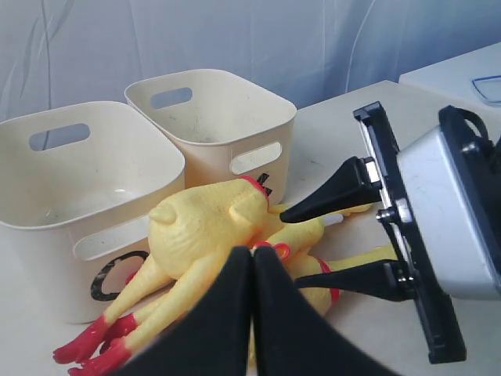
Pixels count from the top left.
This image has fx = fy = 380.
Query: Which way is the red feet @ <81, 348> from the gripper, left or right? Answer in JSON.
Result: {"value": "left"}
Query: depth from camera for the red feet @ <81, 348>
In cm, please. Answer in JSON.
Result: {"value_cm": 29.9}
